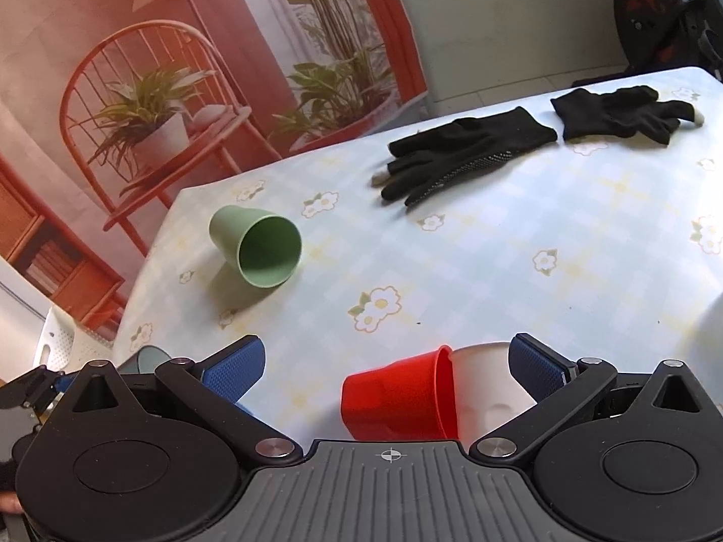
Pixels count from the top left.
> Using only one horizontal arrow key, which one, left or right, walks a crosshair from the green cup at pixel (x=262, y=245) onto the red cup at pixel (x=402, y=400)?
right
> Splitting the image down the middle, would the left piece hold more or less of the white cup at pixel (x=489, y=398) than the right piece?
less
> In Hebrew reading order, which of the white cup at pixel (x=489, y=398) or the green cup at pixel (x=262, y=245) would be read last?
the green cup
